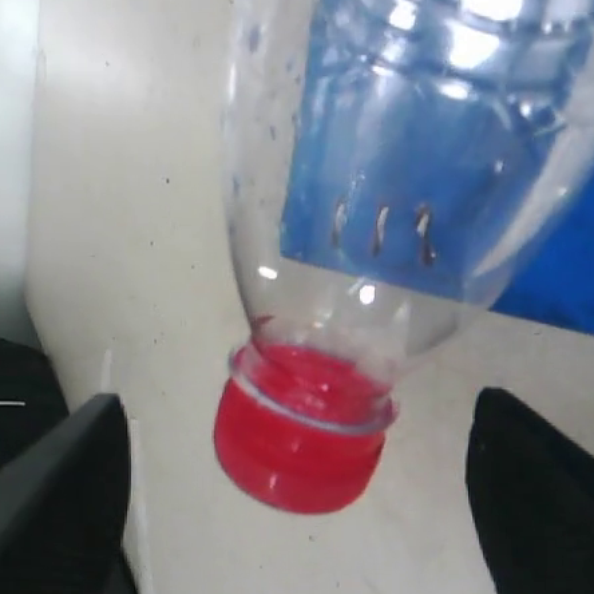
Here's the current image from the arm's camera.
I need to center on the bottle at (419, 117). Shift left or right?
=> right
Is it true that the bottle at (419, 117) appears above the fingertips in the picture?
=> yes
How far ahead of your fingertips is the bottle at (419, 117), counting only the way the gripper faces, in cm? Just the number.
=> 5.4
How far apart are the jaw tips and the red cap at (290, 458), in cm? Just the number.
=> 1.1
